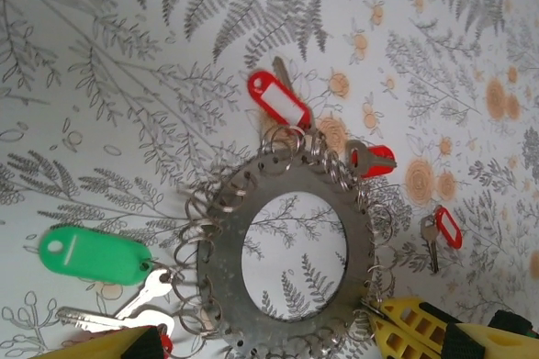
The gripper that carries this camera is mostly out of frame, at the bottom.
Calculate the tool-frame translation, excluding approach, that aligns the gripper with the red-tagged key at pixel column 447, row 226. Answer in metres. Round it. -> It's 0.14 metres right and 0.09 metres down.
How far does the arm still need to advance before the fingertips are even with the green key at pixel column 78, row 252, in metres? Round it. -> Roughly 0.07 metres.
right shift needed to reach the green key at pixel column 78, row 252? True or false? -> false
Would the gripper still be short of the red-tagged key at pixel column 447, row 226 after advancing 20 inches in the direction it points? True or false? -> false
